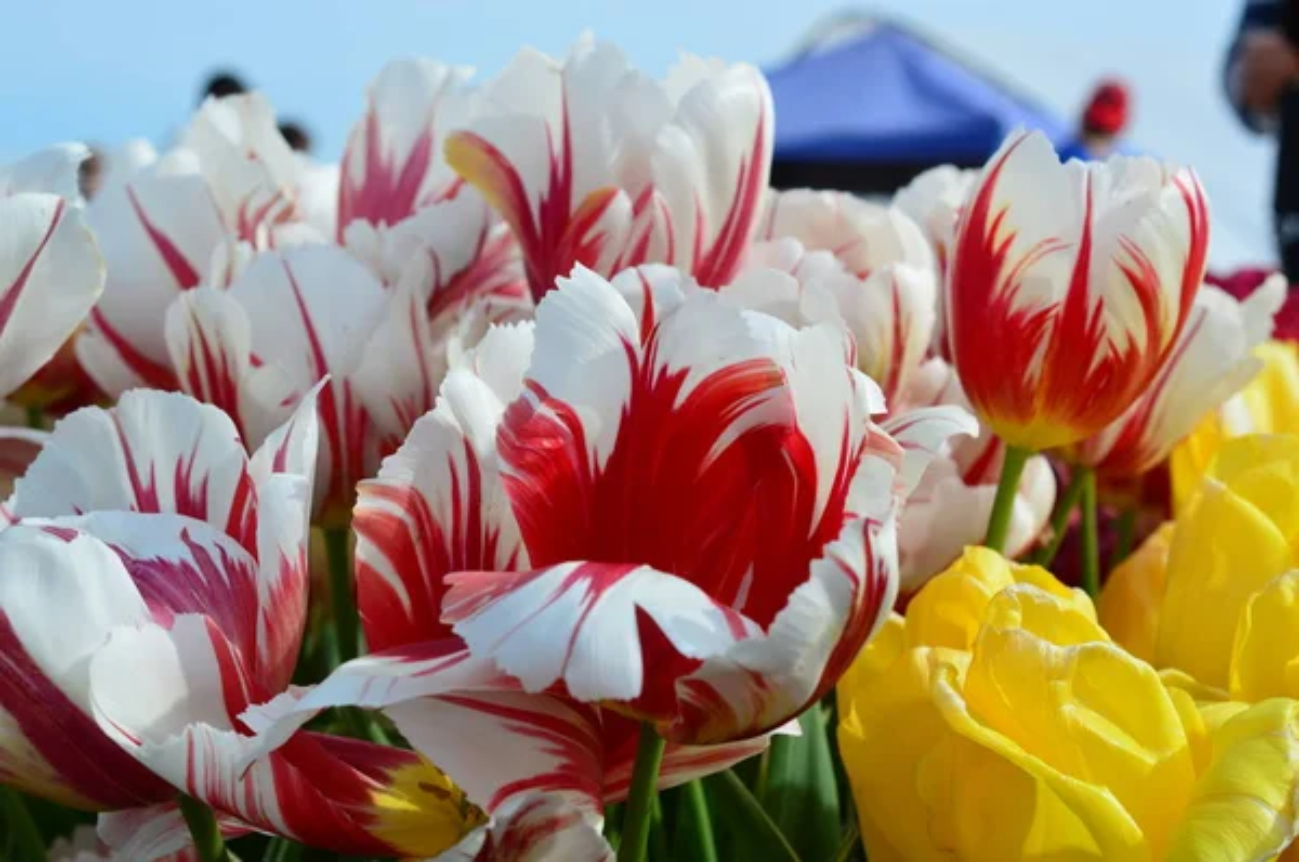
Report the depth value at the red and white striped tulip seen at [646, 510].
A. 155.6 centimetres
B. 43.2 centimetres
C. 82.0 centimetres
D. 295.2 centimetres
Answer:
B
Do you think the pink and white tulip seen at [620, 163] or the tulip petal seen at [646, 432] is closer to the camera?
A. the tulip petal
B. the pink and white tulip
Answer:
A
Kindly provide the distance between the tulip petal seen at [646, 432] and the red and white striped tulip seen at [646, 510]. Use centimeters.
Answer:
1.3 centimetres
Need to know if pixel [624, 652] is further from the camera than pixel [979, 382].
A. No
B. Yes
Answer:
A
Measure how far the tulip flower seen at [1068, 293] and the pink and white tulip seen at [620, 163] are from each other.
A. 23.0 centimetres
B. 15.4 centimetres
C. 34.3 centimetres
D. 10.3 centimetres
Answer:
D
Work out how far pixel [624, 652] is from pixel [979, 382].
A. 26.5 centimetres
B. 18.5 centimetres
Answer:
B
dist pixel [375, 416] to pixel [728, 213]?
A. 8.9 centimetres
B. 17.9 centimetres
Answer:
A
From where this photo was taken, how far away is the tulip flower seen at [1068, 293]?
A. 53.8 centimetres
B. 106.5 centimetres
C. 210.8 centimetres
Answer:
A
